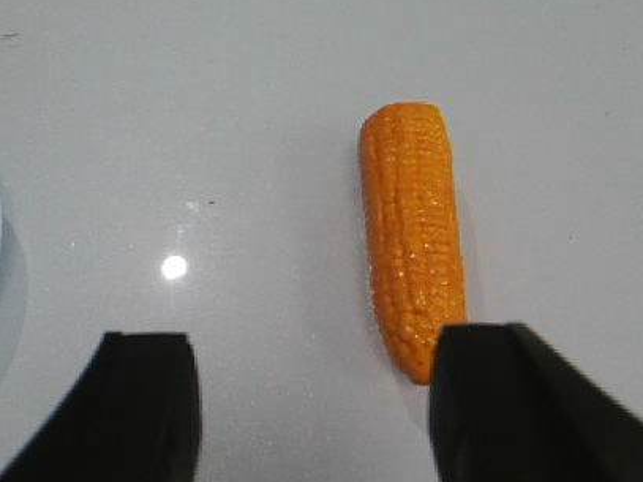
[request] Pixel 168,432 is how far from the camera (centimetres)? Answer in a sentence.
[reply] The distance between the lens and pixel 168,432 is 9 centimetres.
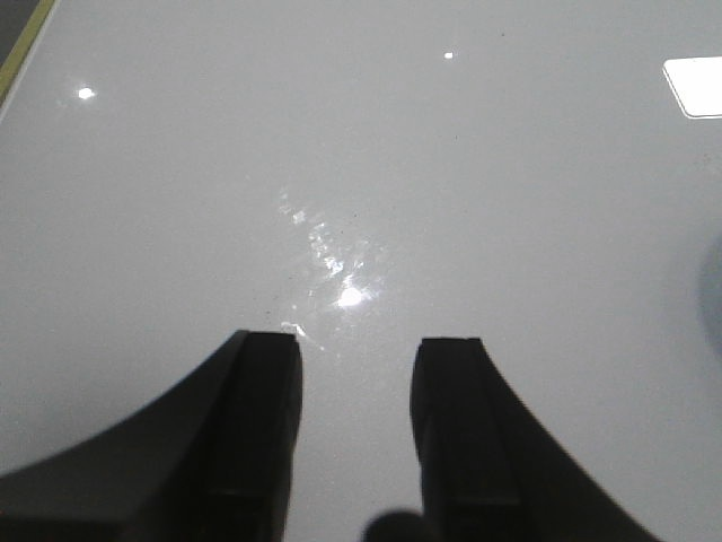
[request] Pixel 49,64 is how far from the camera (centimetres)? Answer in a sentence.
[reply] The distance between the lens and pixel 49,64 is 56 centimetres.
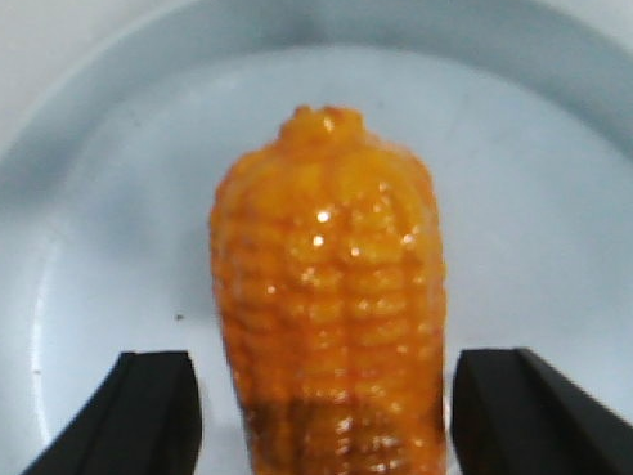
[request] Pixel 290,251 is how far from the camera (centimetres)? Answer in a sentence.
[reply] The distance between the lens and pixel 290,251 is 10 centimetres.
